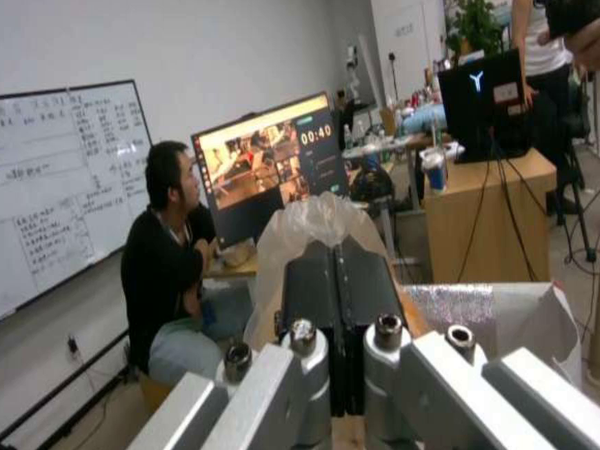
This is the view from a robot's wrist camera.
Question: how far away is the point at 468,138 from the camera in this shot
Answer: ~5.3 feet.

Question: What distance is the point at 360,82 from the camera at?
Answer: ~19.9 feet.

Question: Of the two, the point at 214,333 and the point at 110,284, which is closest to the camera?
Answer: The point at 214,333.

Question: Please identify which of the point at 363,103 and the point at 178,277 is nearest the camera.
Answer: The point at 178,277.

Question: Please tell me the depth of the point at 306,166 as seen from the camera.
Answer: ~4.8 feet.

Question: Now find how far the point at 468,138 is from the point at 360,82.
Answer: ~15.5 feet.

